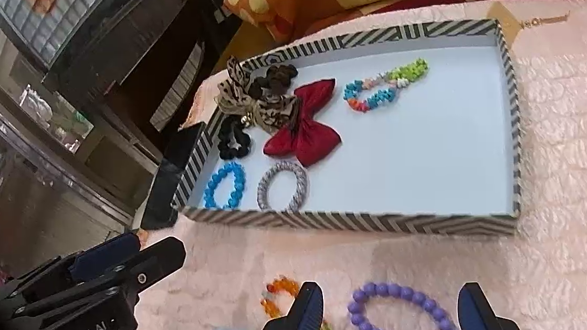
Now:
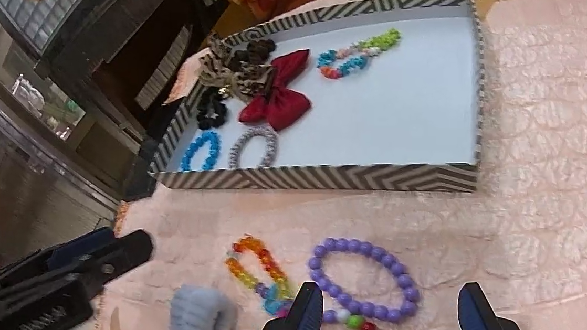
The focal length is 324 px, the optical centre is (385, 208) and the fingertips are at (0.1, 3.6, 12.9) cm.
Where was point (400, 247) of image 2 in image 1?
[440, 292]
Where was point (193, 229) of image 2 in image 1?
[222, 264]
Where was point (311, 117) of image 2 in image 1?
[341, 152]
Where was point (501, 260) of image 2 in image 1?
[536, 302]
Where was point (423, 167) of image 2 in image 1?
[466, 217]
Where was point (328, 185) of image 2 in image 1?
[365, 229]
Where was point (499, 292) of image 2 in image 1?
out of view
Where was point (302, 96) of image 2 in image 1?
[330, 130]
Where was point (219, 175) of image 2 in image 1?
[250, 215]
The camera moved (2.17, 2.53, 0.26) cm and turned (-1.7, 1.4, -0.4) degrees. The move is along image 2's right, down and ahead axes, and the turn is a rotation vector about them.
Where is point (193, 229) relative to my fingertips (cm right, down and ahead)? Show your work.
In image 1: (222, 264)
Lens distortion: too large to triangulate
Depth: about 27.2 cm
Right of the camera: about -18.5 cm
Down from the camera: about 2.0 cm
From the fingertips = (right, down, depth) - fingertips = (-18.5, 2.0, 27.2) - (0.1, 3.6, 12.9) = (-18.6, -1.6, 14.3) cm
Between the fingers? no
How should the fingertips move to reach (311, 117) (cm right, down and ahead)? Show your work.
In image 1: (341, 152)
Lens distortion: too large to triangulate
Depth: about 28.8 cm
Right of the camera: about -6.9 cm
Down from the camera: about -8.5 cm
From the fingertips = (right, down, depth) - fingertips = (-6.9, -8.5, 28.8) - (0.1, 3.6, 12.9) = (-7.0, -12.1, 15.9) cm
Between the fingers? no
